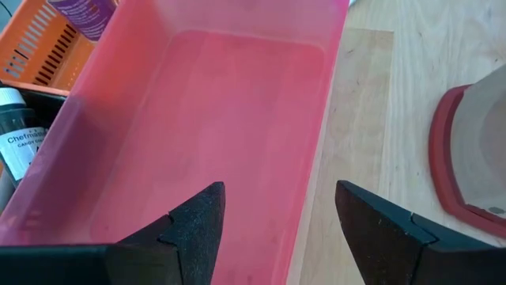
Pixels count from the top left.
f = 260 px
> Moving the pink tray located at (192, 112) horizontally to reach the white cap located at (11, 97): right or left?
Left.
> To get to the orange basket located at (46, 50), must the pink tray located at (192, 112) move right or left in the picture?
Left.
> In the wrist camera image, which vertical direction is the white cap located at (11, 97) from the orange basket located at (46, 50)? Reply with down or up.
Down.
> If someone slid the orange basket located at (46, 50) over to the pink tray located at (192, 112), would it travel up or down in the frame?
Down.
